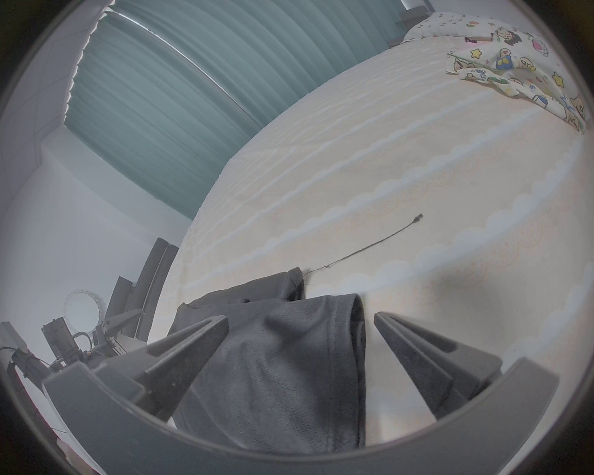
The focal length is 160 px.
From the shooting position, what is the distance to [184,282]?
35.0 centimetres

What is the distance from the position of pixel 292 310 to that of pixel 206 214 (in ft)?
1.94

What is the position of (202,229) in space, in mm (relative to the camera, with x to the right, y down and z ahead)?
(-311, -26, 480)

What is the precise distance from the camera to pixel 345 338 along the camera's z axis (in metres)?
0.08

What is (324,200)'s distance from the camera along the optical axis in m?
0.18

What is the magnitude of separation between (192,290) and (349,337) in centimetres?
33.5

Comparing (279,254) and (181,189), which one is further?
(181,189)

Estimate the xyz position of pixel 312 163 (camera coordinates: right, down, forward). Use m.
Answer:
(0.025, -0.118, 0.239)

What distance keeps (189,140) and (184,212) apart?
1.11 metres

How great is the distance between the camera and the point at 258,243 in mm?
217

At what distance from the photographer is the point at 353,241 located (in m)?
0.13

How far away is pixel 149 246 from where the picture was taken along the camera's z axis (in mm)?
1588

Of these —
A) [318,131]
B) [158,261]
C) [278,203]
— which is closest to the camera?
[278,203]

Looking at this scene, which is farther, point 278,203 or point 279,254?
point 278,203

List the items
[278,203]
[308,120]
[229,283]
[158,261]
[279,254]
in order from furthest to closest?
[158,261] > [308,120] > [278,203] > [229,283] > [279,254]

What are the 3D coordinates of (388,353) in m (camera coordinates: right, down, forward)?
(0.053, 0.067, 0.072)

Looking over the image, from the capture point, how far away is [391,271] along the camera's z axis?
9.7cm

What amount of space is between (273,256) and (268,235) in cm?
4.0

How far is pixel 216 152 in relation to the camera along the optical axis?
1.41 metres

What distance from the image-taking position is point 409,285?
8.5 centimetres

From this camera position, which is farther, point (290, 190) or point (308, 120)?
point (308, 120)

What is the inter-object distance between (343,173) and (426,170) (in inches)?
3.59

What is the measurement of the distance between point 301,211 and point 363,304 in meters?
0.13
